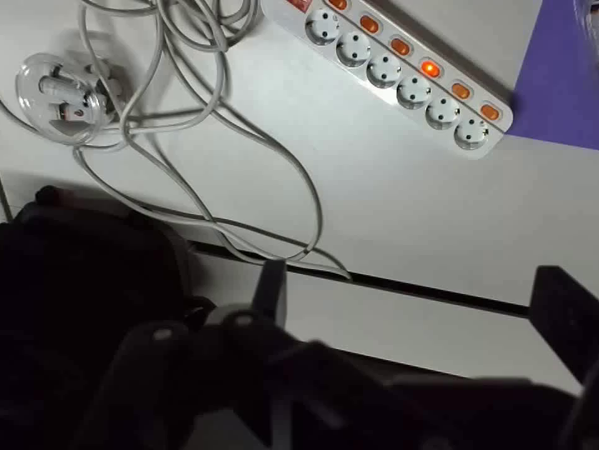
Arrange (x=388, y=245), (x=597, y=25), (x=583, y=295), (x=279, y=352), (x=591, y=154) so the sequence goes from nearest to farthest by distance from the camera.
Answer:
(x=279, y=352), (x=583, y=295), (x=597, y=25), (x=591, y=154), (x=388, y=245)

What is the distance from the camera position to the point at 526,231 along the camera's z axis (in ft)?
2.031

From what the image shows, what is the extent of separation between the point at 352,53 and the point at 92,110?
1.153 feet

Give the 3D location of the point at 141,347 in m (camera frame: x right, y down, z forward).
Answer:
(-0.035, 0.027, 0.103)

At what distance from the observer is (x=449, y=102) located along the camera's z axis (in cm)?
52.9

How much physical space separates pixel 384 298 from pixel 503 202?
0.245 meters

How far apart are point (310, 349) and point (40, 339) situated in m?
0.611

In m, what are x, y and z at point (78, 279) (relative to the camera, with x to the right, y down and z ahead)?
(-0.317, 0.079, 0.678)

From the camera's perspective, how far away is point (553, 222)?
603 mm

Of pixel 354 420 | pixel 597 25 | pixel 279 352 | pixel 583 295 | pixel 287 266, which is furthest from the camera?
pixel 287 266

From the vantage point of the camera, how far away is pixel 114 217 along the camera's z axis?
77.1 cm

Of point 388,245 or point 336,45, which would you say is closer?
point 336,45

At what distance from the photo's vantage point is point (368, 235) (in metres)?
0.685

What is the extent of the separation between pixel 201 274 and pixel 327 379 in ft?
2.438

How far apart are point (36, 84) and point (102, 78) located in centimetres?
8.3

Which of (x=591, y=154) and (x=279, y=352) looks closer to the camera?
(x=279, y=352)

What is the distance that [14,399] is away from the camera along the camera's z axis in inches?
20.75

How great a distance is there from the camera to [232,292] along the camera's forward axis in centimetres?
81.2

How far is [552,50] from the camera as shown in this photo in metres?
0.498

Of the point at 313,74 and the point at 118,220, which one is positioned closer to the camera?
the point at 313,74

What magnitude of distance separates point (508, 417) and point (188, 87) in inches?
23.55

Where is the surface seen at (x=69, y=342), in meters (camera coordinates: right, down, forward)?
(-0.295, 0.152, 0.608)

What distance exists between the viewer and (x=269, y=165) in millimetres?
663
